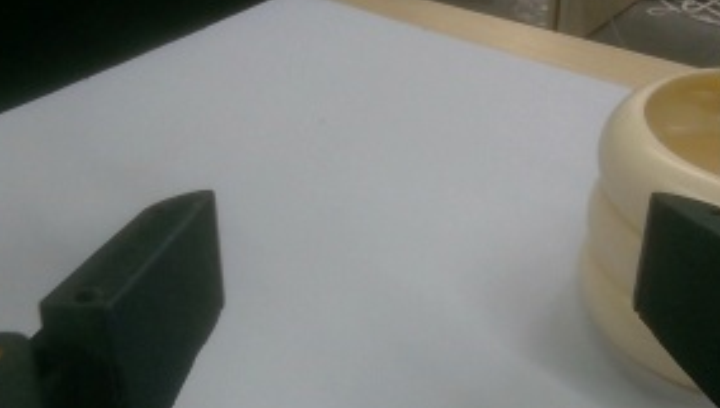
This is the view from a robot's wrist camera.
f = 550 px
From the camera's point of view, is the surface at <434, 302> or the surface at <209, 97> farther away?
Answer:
the surface at <209, 97>
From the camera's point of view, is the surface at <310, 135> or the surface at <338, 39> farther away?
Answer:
the surface at <338, 39>
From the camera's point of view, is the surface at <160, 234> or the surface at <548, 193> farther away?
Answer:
the surface at <548, 193>
